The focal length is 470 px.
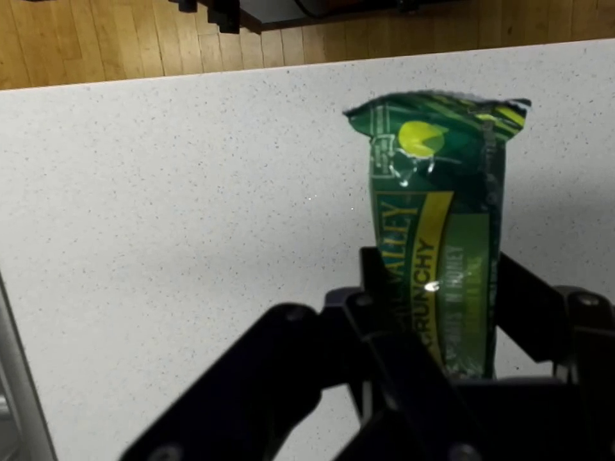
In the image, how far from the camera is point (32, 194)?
1.826 ft

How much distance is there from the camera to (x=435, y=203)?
13.1cm

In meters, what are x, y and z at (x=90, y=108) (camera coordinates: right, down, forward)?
(-0.228, -0.129, 0.514)

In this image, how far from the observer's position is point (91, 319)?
59.5cm

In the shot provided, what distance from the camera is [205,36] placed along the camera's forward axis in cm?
132.9

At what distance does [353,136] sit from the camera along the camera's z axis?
0.48 metres

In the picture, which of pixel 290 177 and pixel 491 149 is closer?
pixel 491 149

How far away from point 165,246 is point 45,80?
117.7cm

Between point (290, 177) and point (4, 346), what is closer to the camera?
point (290, 177)

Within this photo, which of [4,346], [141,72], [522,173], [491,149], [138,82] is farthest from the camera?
[141,72]

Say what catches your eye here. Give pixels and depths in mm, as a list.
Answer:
- white speckled countertop (191,191): 524 mm

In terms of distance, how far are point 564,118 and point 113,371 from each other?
0.60m

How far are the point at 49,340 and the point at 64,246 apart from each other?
0.13m

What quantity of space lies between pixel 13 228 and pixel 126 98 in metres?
0.21

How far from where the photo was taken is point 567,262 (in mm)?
475

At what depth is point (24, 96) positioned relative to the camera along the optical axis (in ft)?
1.71

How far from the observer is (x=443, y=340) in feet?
0.47

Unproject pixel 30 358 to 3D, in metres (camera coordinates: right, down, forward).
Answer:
(-0.349, 0.162, 0.628)
